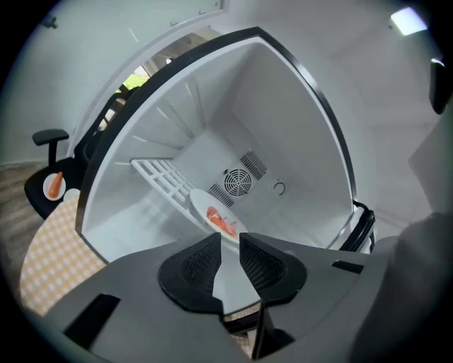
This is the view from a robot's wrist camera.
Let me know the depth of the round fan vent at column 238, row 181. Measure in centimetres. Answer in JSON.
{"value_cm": 31.1}

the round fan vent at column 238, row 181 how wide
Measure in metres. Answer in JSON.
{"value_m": 0.081}

